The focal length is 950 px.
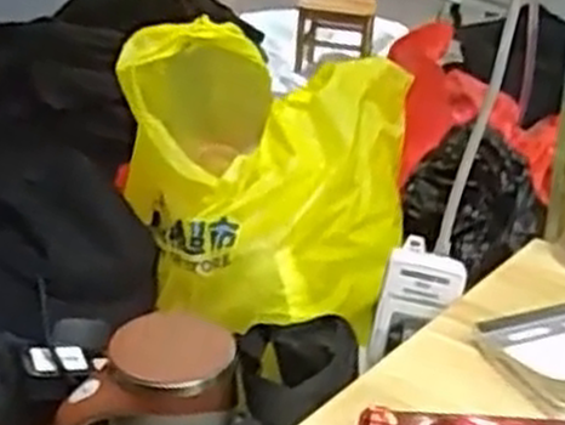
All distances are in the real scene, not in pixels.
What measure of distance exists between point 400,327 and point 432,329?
0.046 m

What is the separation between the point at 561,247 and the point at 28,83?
1494 millimetres

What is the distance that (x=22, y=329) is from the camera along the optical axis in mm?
791

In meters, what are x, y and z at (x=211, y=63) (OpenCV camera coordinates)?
(-0.067, -0.141, 0.917)

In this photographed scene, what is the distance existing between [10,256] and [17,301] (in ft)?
0.129

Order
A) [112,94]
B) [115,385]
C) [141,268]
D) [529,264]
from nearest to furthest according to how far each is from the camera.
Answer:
[115,385] → [529,264] → [141,268] → [112,94]

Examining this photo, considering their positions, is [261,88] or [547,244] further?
[261,88]

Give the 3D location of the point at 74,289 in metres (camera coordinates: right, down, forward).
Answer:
(-0.173, 0.064, 0.808)

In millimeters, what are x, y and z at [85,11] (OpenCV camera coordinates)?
(-474, -484, 2349)

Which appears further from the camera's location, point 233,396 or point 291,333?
point 291,333

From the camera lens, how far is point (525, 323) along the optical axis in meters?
0.628

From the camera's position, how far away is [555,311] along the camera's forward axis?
641 mm

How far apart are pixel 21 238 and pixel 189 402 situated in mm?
251

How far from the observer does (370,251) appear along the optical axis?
32.31 inches

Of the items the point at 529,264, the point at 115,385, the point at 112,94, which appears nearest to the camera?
the point at 115,385

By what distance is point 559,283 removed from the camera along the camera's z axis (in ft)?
2.279

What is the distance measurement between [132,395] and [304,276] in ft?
0.584

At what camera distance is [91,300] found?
0.812 metres

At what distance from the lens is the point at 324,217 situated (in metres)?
0.777

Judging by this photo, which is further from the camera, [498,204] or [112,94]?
[112,94]

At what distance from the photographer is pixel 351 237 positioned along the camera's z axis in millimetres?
801

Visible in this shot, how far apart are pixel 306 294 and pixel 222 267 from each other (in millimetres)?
71

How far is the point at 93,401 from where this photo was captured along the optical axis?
66.7 centimetres
